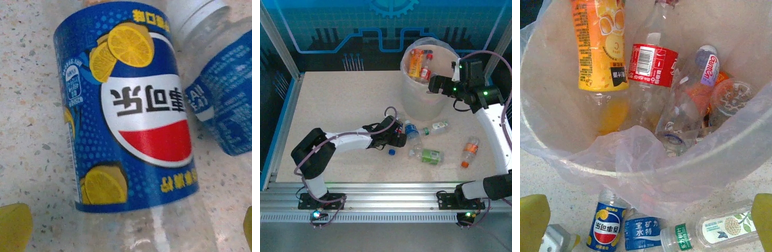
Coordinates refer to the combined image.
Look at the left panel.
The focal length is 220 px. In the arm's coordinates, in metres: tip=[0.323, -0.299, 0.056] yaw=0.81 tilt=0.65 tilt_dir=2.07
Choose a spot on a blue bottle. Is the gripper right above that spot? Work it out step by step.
Blue bottle: pixel (128, 107)
Going straight down, the gripper lands at: (137, 216)
Error right in the image ≈ -0.008 m
Error up in the image ≈ 0.042 m
Image right, in the arm's axes = (cos(yaw), sin(yaw)) = (cos(0.81), sin(0.81)) = (0.689, 0.724)
Image up, in the arm's axes = (-sin(yaw), cos(yaw)) = (-0.724, 0.689)
Move = error right × image right + error up × image up = -0.008 × (0.689, 0.724) + 0.042 × (-0.724, 0.689) = (-0.036, 0.023) m
Goal = tip + move = (0.323, -0.299) + (-0.036, 0.023) = (0.287, -0.276) m
Length of the move = √((-0.036)² + 0.023²) = 0.043 m
Lined up (within 0.02 m)? 0.043 ≥ 0.02, so no
